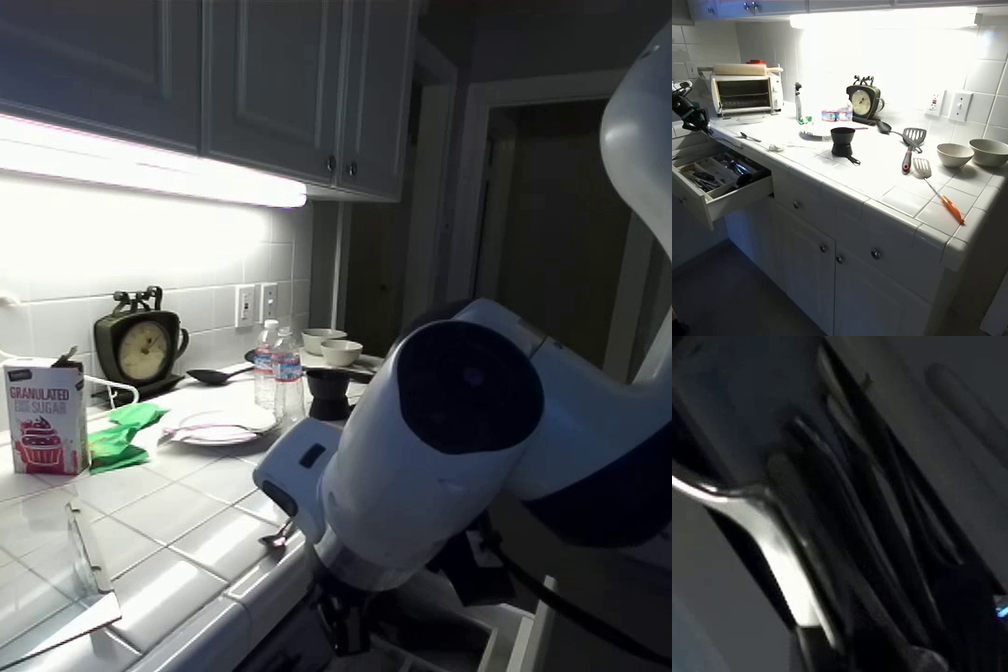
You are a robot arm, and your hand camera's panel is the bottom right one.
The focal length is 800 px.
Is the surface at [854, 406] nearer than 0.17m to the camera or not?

nope

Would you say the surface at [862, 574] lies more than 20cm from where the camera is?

yep

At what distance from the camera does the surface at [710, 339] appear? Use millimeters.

384

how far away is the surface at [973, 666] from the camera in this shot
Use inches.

13.9

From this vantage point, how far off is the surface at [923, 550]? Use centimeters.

36.3

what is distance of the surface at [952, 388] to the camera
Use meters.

0.363

